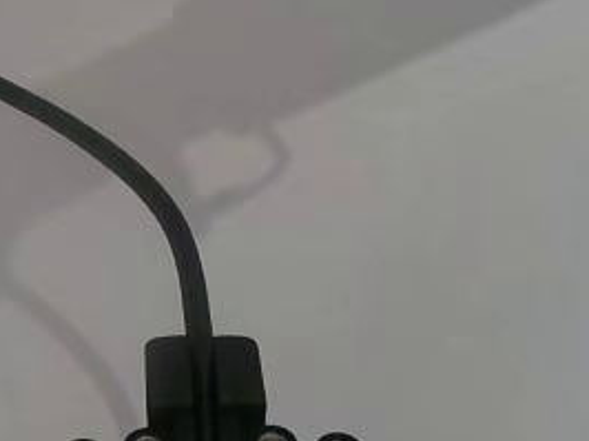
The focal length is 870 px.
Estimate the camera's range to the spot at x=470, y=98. 29.7 centimeters
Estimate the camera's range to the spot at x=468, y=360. 24.8 centimeters
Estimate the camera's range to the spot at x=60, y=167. 31.3 centimeters
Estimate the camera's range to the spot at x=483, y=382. 24.4 centimeters
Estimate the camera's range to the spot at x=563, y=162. 27.9 centimeters
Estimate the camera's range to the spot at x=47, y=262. 29.1 centimeters
